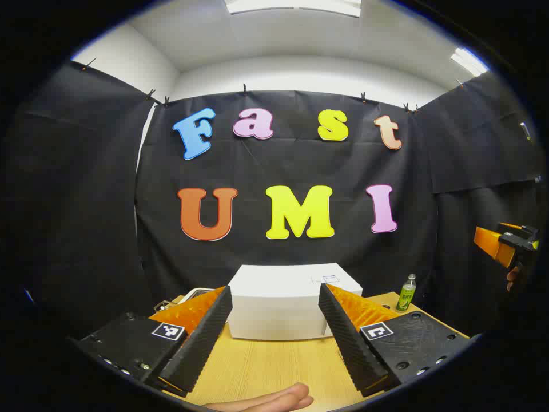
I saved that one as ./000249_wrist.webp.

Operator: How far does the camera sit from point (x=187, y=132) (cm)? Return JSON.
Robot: {"answer_cm": 86.9}
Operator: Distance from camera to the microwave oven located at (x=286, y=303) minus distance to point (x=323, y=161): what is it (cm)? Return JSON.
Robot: {"answer_cm": -46.9}
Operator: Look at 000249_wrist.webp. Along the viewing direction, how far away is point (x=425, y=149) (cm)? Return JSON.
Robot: {"answer_cm": 81.8}
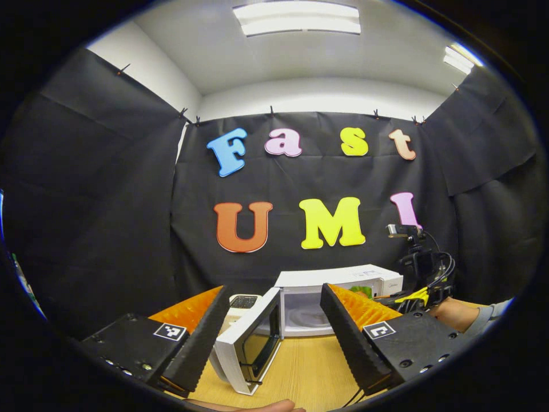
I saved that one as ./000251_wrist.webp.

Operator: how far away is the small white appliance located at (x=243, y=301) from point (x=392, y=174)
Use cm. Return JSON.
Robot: {"answer_cm": 104.4}
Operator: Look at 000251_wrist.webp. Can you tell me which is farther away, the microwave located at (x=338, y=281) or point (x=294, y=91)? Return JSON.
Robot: {"answer": "point (x=294, y=91)"}
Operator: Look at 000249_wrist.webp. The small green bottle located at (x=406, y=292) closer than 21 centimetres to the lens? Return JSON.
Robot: {"answer": false}
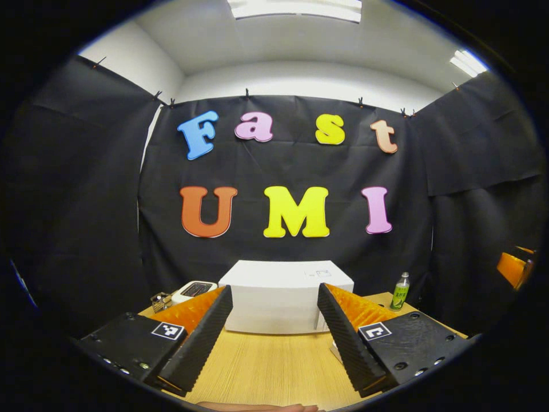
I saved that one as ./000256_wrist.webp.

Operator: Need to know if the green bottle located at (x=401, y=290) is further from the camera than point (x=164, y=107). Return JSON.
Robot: {"answer": false}
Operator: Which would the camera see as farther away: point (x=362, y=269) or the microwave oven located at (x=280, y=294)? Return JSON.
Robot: {"answer": "point (x=362, y=269)"}
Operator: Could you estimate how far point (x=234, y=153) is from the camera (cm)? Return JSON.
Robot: {"answer_cm": 94.5}
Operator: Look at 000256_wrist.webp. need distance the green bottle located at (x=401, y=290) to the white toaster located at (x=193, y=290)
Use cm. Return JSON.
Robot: {"answer_cm": 76.3}
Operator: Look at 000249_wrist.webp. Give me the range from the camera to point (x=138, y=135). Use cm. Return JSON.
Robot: {"answer_cm": 74.4}
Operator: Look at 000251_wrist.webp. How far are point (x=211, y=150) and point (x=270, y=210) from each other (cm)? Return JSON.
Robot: {"answer_cm": 57.0}
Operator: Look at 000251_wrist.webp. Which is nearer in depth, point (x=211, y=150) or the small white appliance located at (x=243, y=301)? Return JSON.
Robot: {"answer": "small white appliance located at (x=243, y=301)"}
